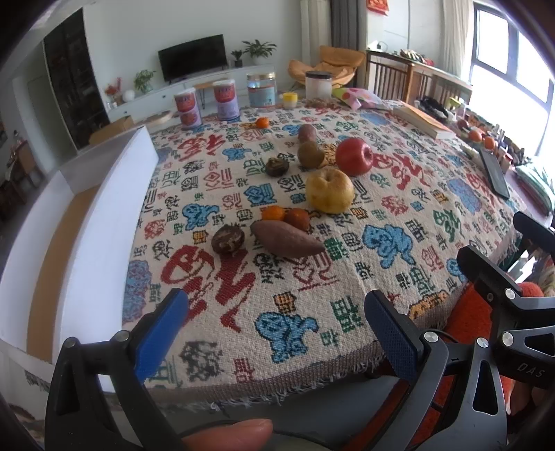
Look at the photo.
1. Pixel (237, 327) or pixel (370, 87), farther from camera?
pixel (370, 87)
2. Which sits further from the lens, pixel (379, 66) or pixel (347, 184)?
pixel (379, 66)
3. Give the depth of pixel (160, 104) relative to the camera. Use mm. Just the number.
2167
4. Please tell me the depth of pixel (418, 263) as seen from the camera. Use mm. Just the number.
231
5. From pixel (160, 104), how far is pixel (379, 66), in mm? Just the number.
2708
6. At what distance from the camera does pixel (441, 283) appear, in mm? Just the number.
208
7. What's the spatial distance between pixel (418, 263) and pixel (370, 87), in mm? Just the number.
2617
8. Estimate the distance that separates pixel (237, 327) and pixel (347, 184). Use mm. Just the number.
216
